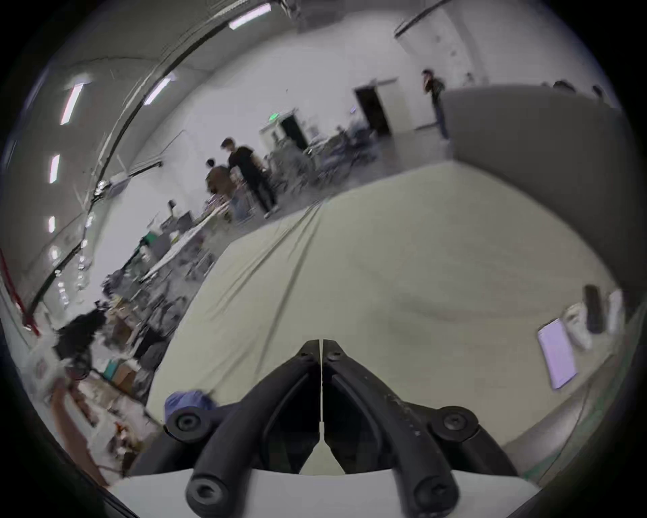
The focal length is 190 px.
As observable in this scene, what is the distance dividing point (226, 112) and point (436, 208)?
765.0 centimetres

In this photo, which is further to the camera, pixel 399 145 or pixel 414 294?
pixel 399 145

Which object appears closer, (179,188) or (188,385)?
(188,385)

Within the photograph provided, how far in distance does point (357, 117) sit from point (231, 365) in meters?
7.034

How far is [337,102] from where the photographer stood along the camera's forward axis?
4.902m

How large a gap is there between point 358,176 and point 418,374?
10.902ft

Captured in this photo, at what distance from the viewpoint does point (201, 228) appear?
66.38 inches

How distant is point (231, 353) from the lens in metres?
0.594

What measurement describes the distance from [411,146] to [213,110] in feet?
22.276

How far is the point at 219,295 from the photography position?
95.4 centimetres

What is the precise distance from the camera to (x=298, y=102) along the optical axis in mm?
4928

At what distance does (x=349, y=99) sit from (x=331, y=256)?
262.51 inches

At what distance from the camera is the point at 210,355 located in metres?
0.623

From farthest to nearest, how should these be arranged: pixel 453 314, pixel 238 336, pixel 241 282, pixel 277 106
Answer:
pixel 277 106 → pixel 241 282 → pixel 238 336 → pixel 453 314

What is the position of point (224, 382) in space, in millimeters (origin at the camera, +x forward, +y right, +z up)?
(500, -331, -414)

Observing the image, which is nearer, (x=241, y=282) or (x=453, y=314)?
(x=453, y=314)

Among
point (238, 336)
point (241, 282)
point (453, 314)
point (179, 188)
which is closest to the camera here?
point (453, 314)

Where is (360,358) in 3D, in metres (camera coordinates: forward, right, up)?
(0.422, 0.090, -0.243)

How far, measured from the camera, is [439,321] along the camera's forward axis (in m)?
0.399

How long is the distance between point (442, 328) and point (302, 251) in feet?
2.267

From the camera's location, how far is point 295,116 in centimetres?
523.4

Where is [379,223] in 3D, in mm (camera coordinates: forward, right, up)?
(826, 250, 163)

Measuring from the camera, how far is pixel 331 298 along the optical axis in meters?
0.617
